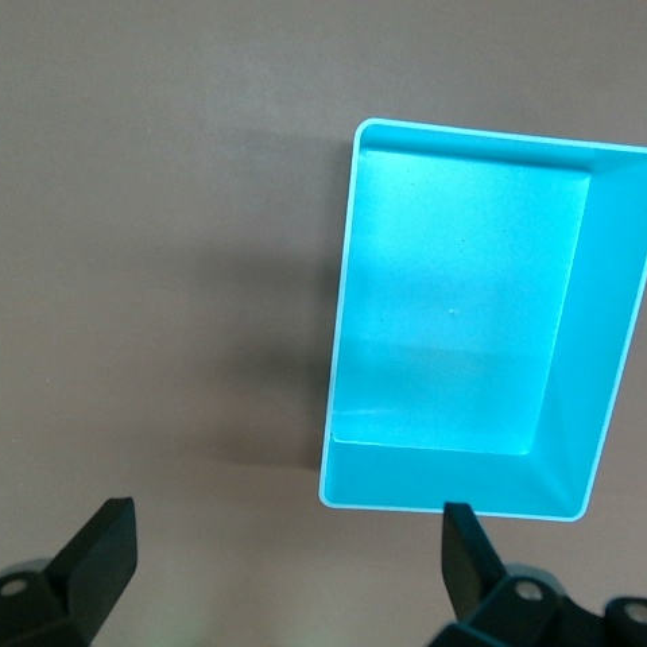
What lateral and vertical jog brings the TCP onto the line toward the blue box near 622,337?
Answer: 10 inches right / 1 inch up
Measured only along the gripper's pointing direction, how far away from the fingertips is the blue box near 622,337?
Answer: 10 inches
